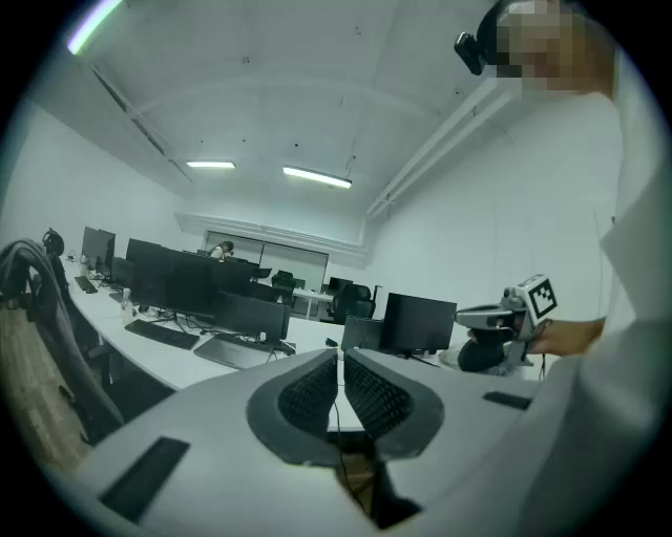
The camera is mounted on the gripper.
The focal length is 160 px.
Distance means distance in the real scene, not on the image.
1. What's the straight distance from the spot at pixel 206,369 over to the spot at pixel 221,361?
0.3 ft
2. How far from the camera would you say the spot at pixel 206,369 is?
1.6 ft
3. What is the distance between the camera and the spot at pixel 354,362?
0.3 ft
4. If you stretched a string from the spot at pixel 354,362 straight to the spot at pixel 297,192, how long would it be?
14.1 ft
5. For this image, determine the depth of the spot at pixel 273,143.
8.0 ft
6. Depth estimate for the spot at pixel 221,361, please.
1.9 ft
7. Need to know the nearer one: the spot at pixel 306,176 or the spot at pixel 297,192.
the spot at pixel 306,176
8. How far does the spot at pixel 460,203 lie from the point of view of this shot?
4.8 ft
